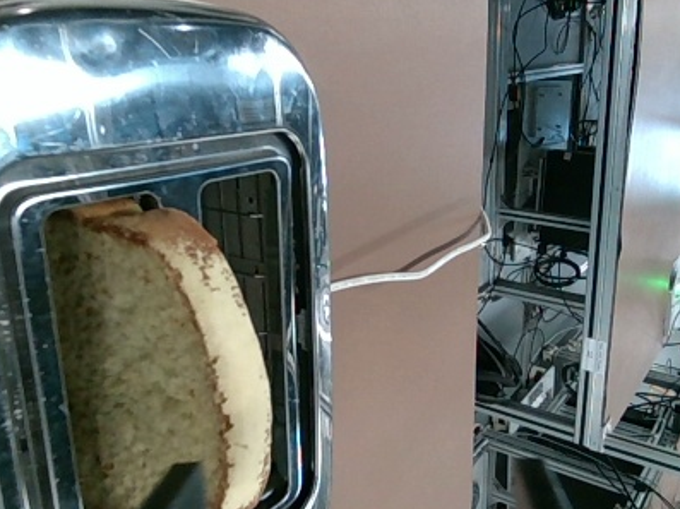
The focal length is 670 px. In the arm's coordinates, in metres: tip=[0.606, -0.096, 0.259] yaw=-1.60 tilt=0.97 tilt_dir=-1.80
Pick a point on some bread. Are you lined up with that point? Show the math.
Bread: at (163, 362)
Where the gripper would land, going straight down: (252, 435)
Offset right in the image ~ -0.011 m
Offset up in the image ~ 0.020 m
Image right, in the arm's axes = (cos(yaw), sin(yaw)) = (cos(-1.60), sin(-1.60)) = (-0.029, -1.000)
Image up, in the arm's axes = (-sin(yaw), cos(yaw)) = (1.000, -0.029)
Move = offset right * image right + offset up * image up = -0.011 * (-0.029, -1.000) + 0.020 * (1.000, -0.029) = (0.020, 0.010) m
Target = tip + move = (0.606, -0.096) + (0.020, 0.010) = (0.626, -0.086) m
Length of the move = sqrt(0.020**2 + 0.010**2) = 0.022 m
Lined up (within 0.02 m)? 0.022 >= 0.02, so no
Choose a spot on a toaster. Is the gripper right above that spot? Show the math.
Toaster: at (7, 110)
Where the gripper would land, going straight down: (252, 435)
Offset right in the image ~ -0.031 m
Offset up in the image ~ 0.090 m
Image right, in the arm's axes = (cos(yaw), sin(yaw)) = (cos(-1.60), sin(-1.60)) = (-0.029, -1.000)
Image up, in the arm's axes = (-sin(yaw), cos(yaw)) = (1.000, -0.029)
Move = offset right * image right + offset up * image up = -0.031 * (-0.029, -1.000) + 0.090 * (1.000, -0.029) = (0.091, 0.028) m
Target = tip + move = (0.606, -0.096) + (0.091, 0.028) = (0.697, -0.068) m
Length of the move = sqrt(0.091**2 + 0.028**2) = 0.095 m
Lined up (within 0.02 m)? 0.095 >= 0.02, so no
